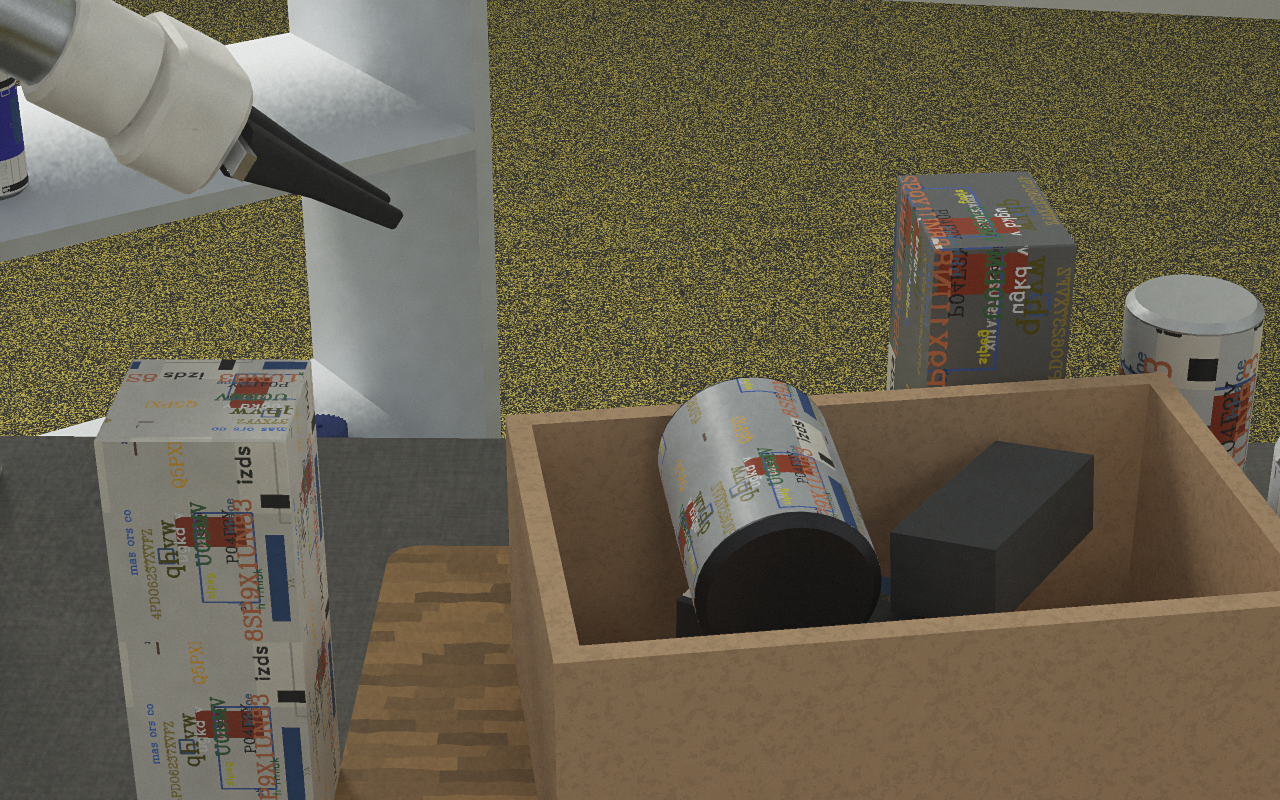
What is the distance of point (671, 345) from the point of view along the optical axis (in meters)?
2.979

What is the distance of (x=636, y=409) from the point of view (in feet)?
3.331

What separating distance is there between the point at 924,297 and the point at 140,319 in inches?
84.05

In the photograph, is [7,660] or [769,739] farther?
[7,660]

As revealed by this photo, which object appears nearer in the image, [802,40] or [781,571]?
[781,571]

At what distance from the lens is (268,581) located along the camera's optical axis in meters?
0.859

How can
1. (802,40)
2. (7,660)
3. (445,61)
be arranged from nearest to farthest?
(7,660) → (445,61) → (802,40)

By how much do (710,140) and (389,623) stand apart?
2.640 meters

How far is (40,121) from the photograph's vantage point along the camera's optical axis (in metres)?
1.827

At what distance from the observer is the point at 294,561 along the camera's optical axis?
855 millimetres

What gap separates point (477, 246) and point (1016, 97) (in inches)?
85.33

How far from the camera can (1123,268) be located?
320.0 centimetres

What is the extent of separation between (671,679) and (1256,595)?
0.226 m

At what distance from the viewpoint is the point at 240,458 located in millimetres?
836

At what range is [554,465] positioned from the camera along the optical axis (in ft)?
3.323

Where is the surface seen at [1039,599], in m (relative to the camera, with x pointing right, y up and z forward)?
(0.187, -0.093, 1.080)

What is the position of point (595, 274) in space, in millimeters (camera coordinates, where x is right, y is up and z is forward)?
(-61, 173, 3186)
